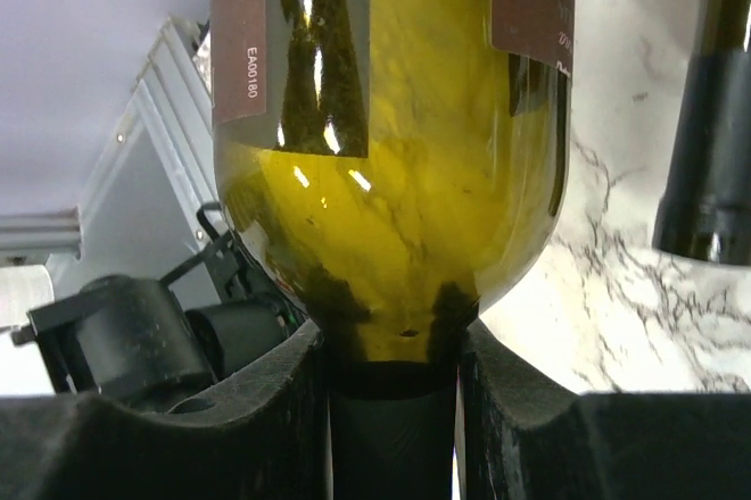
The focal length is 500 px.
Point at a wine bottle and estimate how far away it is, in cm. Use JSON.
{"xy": [390, 84], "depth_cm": 7.5}
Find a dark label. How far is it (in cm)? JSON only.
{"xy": [531, 17], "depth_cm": 8.3}
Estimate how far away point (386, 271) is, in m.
0.086
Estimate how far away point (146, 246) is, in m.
0.487
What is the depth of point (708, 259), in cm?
13.5
